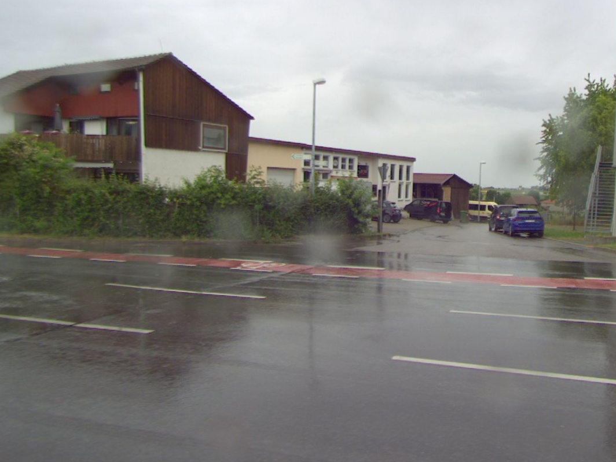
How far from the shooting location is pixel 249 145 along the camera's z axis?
35.9 m

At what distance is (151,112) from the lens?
1177 inches

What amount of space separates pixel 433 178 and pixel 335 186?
1315 inches

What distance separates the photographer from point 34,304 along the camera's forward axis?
21113mm

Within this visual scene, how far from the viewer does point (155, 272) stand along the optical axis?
68.1 ft

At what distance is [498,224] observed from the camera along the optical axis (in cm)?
3587

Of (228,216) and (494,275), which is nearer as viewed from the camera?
(494,275)

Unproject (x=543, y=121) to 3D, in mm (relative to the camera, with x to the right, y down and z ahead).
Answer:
(32523, -14587, 74904)

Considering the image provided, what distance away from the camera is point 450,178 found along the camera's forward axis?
2316 inches

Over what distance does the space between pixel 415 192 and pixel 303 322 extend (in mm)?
40086

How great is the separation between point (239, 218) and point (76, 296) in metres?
5.95

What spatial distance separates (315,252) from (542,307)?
52.4ft

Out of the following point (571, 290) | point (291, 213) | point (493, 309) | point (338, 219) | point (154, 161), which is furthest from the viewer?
point (154, 161)

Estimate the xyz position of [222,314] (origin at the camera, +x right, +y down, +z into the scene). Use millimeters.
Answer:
(-3026, 2903, 21309)

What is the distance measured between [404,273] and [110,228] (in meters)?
12.1

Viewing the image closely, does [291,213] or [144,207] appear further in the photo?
[291,213]

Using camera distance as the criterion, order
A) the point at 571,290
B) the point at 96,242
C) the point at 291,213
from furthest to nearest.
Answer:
the point at 291,213, the point at 96,242, the point at 571,290

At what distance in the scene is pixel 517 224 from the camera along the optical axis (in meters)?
28.9

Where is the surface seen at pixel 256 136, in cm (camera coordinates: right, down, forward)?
(-307, -562, 3579)

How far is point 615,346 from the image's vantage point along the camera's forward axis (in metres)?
26.1

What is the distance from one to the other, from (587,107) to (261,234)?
1706 inches

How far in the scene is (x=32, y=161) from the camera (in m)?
21.5

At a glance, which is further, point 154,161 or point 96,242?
point 154,161
